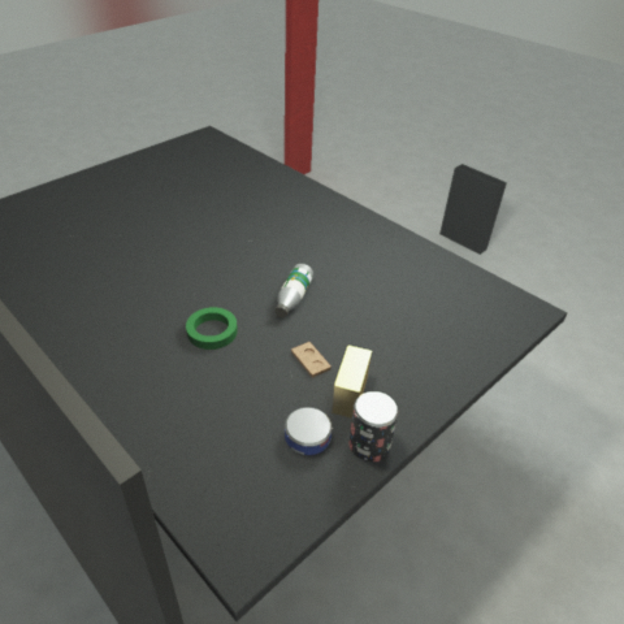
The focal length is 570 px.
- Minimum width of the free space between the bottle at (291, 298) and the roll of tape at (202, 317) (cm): 8.8
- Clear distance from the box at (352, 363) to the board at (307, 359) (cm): 3.0
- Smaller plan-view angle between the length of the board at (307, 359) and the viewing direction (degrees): 34
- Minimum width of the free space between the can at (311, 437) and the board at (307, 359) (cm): 10.2
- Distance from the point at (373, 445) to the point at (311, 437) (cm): 11.0
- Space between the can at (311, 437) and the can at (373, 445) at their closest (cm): 3.4
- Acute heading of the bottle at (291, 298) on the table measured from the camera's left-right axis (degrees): 72
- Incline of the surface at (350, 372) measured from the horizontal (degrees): 0
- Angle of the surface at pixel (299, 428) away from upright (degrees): 90
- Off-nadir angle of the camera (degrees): 48
